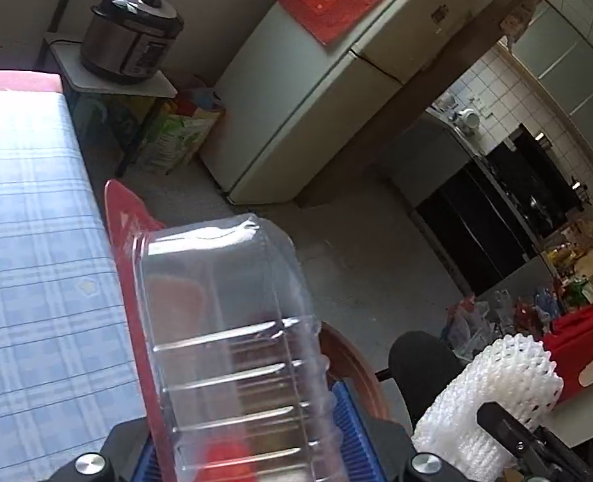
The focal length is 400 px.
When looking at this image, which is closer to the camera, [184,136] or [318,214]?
[184,136]

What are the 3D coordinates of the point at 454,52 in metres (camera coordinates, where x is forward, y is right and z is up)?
(1.564, 0.735, 0.882)

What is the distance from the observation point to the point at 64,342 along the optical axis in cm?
25.5

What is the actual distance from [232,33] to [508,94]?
2685mm

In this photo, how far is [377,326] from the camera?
1.950 m

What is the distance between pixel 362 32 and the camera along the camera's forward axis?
1.259m

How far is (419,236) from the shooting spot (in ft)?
10.368

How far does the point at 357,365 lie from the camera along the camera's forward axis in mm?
514

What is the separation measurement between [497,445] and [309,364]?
0.204 metres

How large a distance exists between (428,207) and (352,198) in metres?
0.875

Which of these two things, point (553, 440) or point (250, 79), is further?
point (250, 79)

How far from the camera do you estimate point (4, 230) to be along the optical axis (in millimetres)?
273

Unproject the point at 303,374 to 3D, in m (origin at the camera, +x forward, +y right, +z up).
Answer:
(0.094, 0.002, -0.033)

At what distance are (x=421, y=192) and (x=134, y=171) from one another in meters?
2.416

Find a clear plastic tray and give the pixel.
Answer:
[232,395]

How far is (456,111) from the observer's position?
3.223 meters

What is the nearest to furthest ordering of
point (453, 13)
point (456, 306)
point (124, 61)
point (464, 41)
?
point (124, 61) → point (453, 13) → point (464, 41) → point (456, 306)

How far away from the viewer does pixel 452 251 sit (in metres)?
3.127
